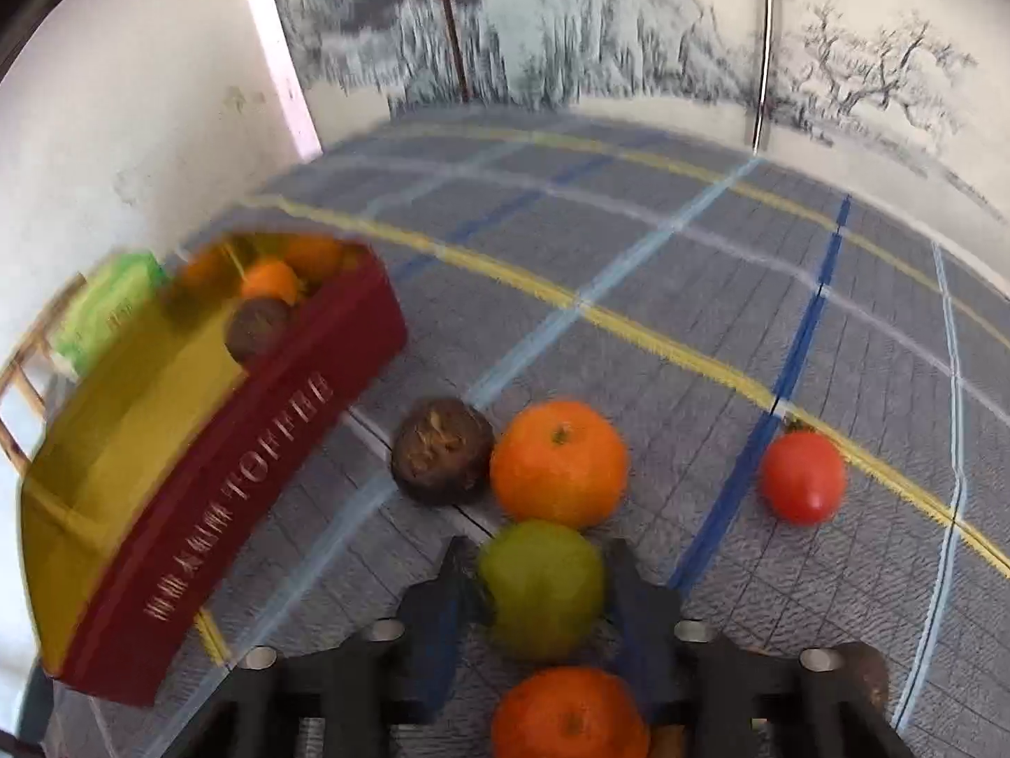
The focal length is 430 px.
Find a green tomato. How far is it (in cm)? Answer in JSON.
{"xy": [540, 573], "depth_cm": 9.6}
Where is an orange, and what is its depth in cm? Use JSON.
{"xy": [560, 459], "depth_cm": 11.7}
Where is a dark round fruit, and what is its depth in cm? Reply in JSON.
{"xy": [443, 444], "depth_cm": 13.6}
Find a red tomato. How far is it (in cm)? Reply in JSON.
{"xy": [800, 469], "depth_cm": 11.6}
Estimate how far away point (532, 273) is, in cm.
21.9
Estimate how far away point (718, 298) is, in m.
0.199
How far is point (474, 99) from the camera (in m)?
0.582
